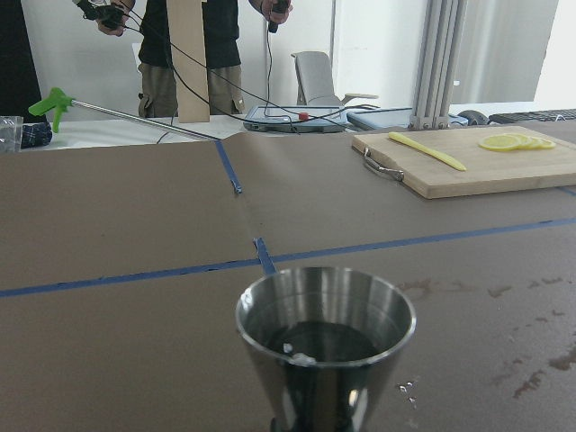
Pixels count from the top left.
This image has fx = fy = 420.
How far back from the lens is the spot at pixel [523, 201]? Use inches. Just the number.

19.4

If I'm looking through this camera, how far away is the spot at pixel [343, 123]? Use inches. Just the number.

46.0

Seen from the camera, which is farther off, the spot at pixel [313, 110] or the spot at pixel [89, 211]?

spot at pixel [313, 110]

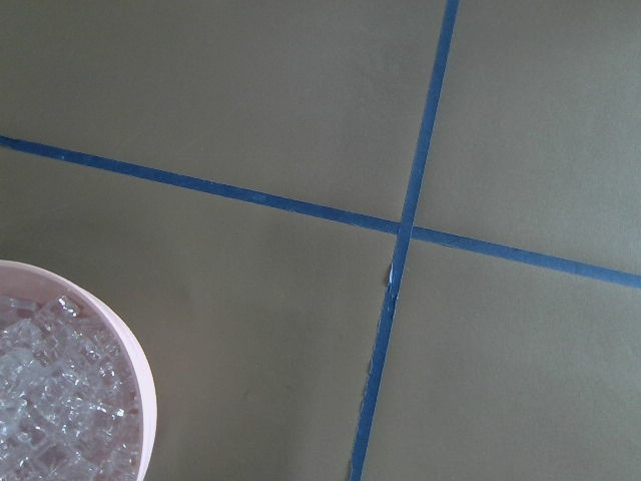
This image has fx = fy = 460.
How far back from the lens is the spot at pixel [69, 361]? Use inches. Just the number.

12.3

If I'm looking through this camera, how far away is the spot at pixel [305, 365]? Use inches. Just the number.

14.1

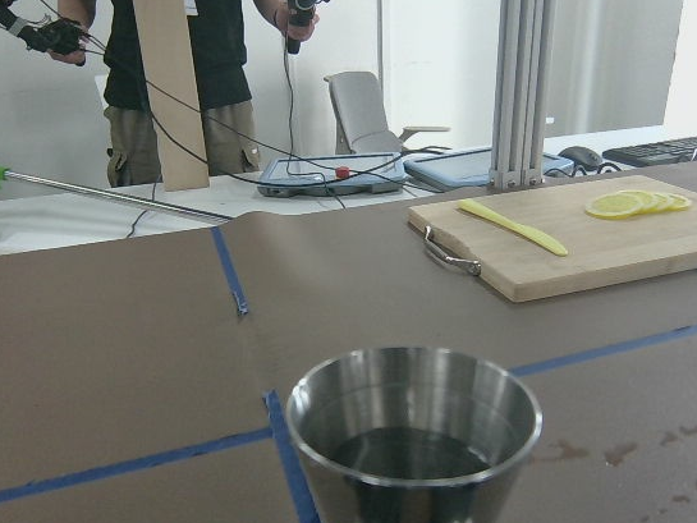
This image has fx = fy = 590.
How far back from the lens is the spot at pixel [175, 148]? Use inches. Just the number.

48.6

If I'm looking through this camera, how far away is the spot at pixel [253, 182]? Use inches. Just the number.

46.2

